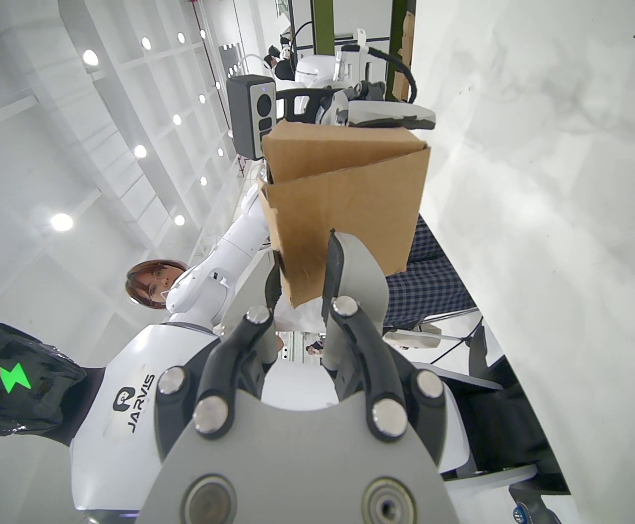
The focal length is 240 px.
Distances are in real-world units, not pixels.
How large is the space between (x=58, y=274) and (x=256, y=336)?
177.23 inches

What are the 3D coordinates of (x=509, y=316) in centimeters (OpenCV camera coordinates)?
(25.2, 8.0, 28.2)

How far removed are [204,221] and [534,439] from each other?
6206mm

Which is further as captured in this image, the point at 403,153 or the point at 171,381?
the point at 403,153

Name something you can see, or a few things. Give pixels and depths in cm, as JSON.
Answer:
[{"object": "carton", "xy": [347, 189], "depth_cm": 12.7}]

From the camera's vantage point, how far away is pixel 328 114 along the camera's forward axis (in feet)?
0.779

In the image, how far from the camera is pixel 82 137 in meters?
3.335

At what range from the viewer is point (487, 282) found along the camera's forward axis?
1.046 feet

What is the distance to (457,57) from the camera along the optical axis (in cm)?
30.5

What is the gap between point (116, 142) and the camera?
3869 millimetres

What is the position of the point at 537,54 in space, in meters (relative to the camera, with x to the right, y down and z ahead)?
(0.212, -0.185, 0.189)

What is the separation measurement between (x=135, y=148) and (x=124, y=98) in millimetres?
828

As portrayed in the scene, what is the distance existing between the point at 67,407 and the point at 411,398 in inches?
22.08

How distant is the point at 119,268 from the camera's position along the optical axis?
12.861 feet

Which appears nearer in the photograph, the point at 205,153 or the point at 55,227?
the point at 55,227

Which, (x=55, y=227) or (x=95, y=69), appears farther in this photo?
(x=95, y=69)

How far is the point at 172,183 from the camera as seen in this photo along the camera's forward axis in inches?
183.99

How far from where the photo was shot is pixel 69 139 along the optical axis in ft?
10.679
